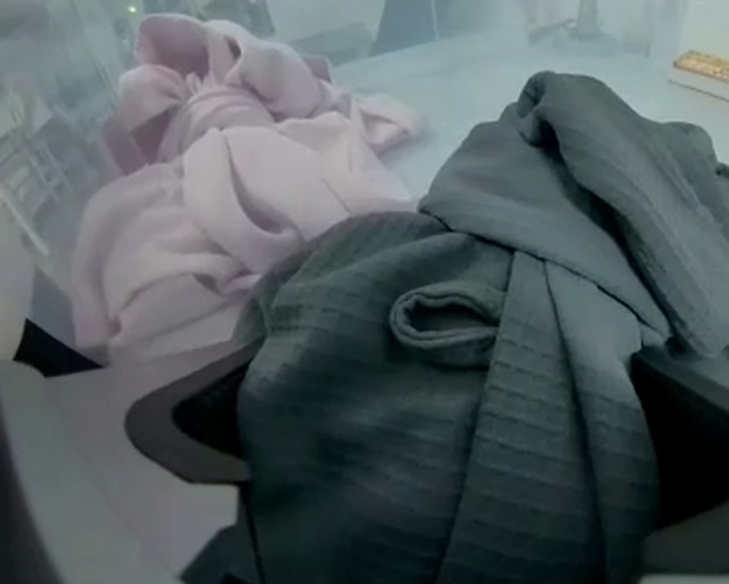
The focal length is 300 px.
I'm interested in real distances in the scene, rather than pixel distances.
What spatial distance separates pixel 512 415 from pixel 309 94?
10.56 inches

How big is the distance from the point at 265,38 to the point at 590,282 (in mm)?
492

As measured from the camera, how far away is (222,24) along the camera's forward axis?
0.187 meters

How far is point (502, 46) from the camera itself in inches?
16.61

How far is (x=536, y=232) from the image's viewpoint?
74mm

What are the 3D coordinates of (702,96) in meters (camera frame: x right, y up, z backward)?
(0.485, 0.259, -0.196)

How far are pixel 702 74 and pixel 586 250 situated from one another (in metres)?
0.544

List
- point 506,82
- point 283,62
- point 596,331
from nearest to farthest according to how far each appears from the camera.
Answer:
point 596,331, point 283,62, point 506,82

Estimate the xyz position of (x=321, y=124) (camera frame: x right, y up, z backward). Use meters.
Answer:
(-0.037, 0.118, -0.202)

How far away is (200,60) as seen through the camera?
0.627 ft

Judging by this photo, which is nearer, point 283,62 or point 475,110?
point 283,62

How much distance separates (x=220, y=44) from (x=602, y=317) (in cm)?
29.1

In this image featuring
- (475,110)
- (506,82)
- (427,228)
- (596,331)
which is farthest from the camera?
(506,82)

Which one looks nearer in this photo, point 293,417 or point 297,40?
point 293,417

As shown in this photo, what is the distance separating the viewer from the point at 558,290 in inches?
2.66

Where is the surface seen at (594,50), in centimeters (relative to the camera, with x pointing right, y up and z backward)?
(44.8, 47.4, -35.6)

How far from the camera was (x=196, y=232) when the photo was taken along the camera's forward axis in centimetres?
15.0

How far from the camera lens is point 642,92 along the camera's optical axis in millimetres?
240

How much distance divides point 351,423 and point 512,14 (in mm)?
715

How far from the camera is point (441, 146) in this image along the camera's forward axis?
257mm

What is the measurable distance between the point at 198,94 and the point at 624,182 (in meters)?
0.263

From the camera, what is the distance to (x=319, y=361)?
7.9 centimetres
